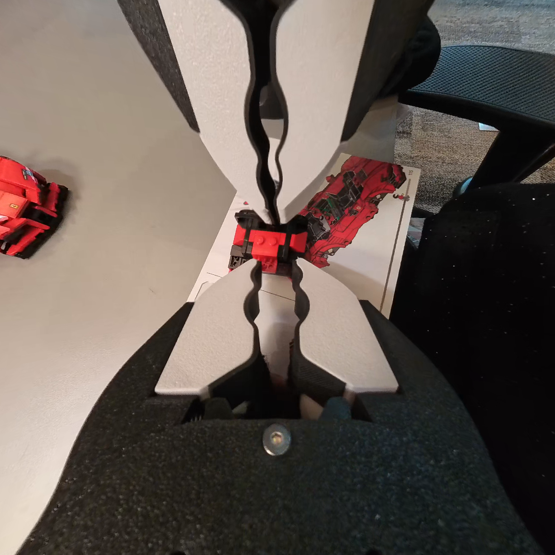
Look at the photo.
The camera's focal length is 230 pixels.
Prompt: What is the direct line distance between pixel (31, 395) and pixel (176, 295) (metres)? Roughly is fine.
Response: 0.10 m.

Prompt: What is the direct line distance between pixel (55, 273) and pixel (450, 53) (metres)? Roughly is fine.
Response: 0.43 m.

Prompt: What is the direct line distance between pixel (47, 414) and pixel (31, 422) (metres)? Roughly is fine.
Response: 0.01 m.

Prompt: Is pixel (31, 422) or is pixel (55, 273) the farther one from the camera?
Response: Pixel (55, 273).

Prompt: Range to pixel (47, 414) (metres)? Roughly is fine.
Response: 0.14 m.

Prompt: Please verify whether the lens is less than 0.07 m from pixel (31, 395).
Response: Nope.

